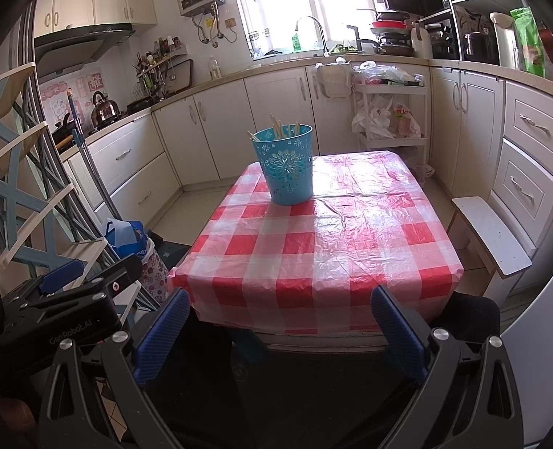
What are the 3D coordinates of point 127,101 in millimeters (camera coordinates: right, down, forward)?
(-1407, -1162, 1518)

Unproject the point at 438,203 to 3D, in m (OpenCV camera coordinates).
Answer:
(0.869, -0.118, 0.969)

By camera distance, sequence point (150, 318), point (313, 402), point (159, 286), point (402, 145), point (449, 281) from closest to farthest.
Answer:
point (150, 318) → point (449, 281) → point (313, 402) → point (159, 286) → point (402, 145)

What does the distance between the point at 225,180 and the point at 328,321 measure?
146.4cm

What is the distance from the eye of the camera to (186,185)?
1.72 m

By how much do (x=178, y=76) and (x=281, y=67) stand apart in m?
1.06

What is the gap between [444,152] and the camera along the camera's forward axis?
0.94 m

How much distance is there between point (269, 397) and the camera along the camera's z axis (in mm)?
523

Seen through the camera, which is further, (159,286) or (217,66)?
(217,66)

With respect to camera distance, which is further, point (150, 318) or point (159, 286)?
point (159, 286)

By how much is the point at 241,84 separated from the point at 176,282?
1222 mm

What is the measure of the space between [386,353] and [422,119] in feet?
3.76

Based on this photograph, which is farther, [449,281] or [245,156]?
[245,156]

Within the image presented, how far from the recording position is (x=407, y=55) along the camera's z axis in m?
0.84

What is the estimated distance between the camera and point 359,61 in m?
0.90

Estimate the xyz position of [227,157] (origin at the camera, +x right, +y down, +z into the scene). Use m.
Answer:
(-0.347, -0.473, 1.499)

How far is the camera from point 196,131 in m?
1.40

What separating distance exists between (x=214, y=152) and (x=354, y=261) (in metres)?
1.40

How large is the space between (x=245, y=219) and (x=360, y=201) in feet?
0.85

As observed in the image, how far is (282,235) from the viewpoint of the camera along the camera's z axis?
16.83 inches

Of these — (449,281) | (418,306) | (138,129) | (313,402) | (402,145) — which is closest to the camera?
(449,281)

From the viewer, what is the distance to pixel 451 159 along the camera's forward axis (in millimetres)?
878

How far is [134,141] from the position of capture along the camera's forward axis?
3.953 feet
